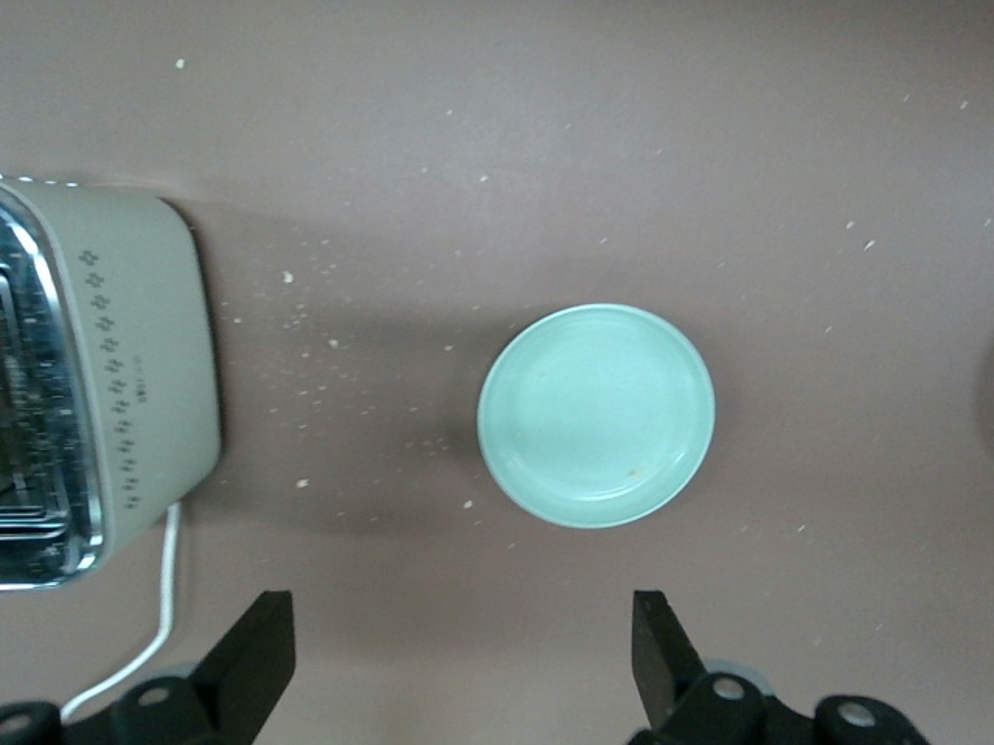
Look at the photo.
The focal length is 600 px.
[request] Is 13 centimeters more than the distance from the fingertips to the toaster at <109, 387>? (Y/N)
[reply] N.
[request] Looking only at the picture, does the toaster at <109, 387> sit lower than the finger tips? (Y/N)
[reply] N.
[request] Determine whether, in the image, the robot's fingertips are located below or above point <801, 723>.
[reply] Above.
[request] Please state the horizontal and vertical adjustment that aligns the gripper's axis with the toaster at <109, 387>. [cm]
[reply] Left: 23.0 centimeters, up: 4.0 centimeters.
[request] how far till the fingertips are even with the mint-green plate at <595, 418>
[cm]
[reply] 36.6 centimeters.
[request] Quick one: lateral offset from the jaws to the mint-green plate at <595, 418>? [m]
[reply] Right: 0.092 meters.
